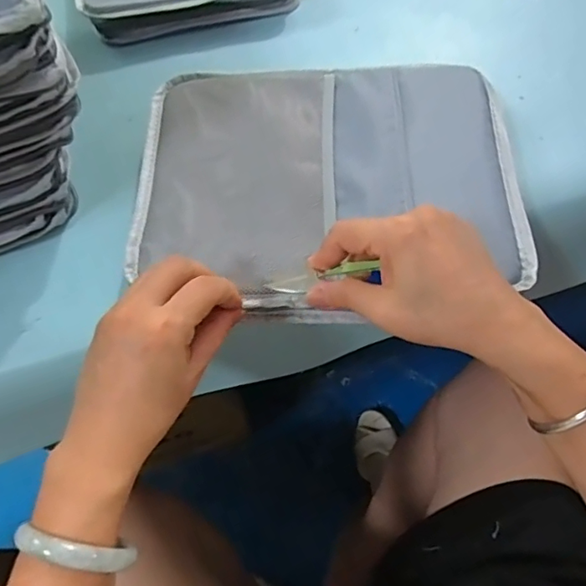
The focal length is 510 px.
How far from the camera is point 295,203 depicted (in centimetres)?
38.8

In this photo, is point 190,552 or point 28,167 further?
point 190,552

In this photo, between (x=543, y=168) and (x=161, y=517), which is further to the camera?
(x=543, y=168)

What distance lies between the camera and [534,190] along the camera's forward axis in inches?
33.47

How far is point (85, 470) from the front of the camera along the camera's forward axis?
0.278 meters

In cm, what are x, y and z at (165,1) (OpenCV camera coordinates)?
(-12.6, -28.8, 50.7)

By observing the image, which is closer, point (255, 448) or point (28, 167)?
point (28, 167)

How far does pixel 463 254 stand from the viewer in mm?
293

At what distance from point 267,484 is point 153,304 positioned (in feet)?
2.395

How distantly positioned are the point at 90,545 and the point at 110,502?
2.2cm

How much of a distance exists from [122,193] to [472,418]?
44.8 cm

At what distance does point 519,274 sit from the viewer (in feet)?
1.190

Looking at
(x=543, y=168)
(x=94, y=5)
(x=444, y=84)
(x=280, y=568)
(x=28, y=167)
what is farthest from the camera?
(x=280, y=568)

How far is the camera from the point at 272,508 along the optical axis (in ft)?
3.023

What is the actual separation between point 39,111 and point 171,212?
0.110 metres

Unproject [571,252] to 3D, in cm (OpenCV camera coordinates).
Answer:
(49.2, -7.2, 90.8)

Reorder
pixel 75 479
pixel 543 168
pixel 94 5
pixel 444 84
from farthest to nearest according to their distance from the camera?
pixel 543 168, pixel 94 5, pixel 444 84, pixel 75 479

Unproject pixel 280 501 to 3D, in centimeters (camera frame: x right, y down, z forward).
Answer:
(-2.3, 37.3, 92.2)

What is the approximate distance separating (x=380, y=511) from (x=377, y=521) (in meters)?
0.017

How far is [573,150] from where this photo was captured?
75.6 centimetres

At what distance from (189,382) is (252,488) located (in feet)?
2.295

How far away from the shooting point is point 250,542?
0.915m

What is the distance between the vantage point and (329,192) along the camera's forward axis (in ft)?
1.280
